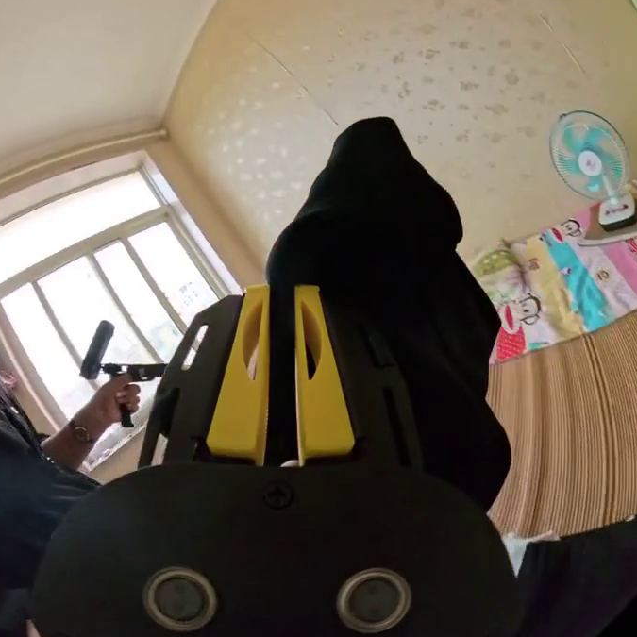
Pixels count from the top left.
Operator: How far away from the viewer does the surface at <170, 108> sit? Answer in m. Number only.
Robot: 1.69
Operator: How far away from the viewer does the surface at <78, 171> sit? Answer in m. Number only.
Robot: 1.38
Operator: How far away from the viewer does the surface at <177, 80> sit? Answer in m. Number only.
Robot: 1.48
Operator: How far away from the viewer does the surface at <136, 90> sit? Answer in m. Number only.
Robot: 1.29
